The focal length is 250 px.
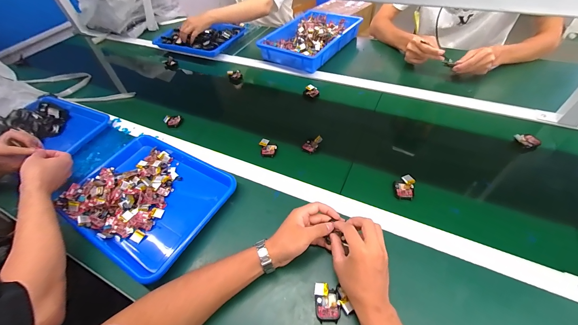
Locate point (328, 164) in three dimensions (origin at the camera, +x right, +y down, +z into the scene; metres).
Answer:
(0.091, 0.004, 0.587)

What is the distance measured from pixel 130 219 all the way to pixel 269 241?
0.983ft

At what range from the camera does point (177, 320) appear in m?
0.36

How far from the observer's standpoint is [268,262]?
39.8 centimetres

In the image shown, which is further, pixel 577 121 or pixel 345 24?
pixel 345 24

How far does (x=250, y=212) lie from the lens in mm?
517

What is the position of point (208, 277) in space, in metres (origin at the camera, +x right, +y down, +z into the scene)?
(-0.124, 0.177, 0.390)

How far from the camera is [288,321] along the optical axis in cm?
39.1

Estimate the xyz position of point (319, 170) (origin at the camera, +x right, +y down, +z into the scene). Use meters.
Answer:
(0.069, 0.018, 0.581)

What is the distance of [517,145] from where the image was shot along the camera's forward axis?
578mm

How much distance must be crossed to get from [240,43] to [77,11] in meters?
0.79

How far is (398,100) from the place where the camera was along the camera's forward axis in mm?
737

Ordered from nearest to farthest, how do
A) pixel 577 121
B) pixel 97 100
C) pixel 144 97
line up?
pixel 577 121 → pixel 97 100 → pixel 144 97

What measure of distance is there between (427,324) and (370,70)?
2.405 feet

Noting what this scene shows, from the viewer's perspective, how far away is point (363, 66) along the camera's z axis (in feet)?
2.85

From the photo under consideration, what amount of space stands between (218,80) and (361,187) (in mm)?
1726

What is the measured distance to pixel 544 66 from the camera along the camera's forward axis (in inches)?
29.50

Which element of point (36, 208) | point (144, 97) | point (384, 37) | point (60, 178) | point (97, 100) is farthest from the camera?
point (144, 97)

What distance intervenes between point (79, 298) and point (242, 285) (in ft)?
1.63

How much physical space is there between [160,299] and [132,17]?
3.939 ft

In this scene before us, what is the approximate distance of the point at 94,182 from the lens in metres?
0.56

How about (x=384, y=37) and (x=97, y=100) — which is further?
(x=384, y=37)

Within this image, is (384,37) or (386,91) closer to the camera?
(386,91)
